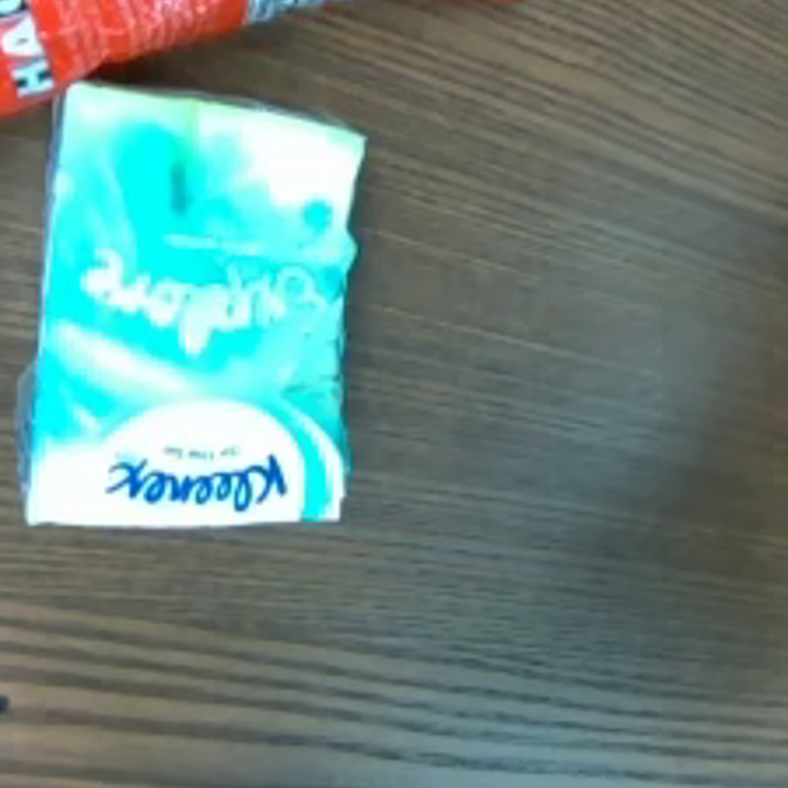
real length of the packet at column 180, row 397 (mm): 71
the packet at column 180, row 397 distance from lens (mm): 187
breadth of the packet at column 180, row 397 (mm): 50
